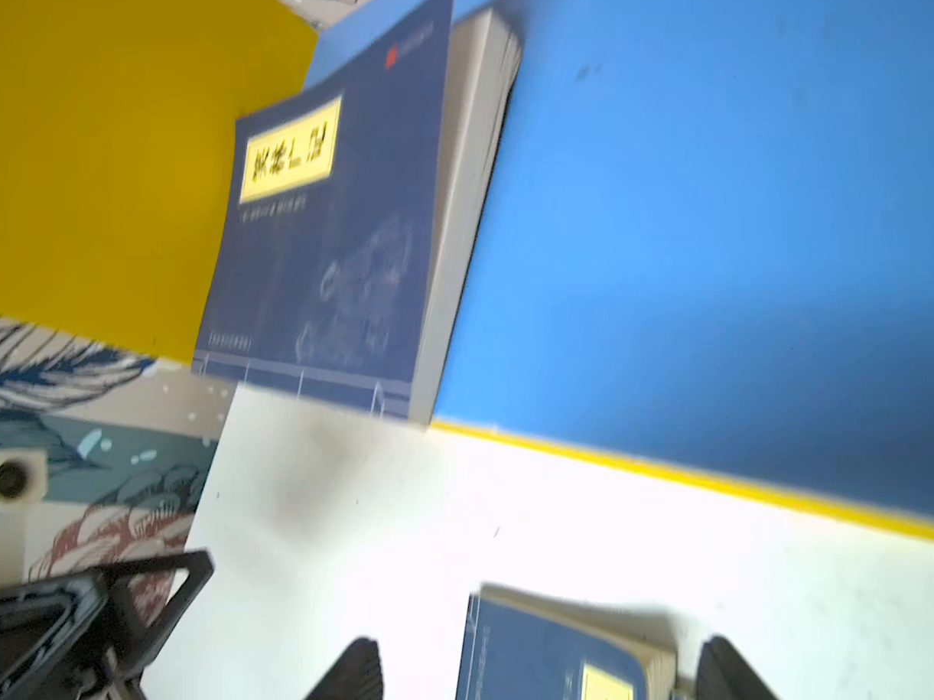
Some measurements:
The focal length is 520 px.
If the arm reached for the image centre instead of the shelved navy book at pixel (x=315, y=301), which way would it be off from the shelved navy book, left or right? right
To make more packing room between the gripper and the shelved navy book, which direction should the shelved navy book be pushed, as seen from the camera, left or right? left
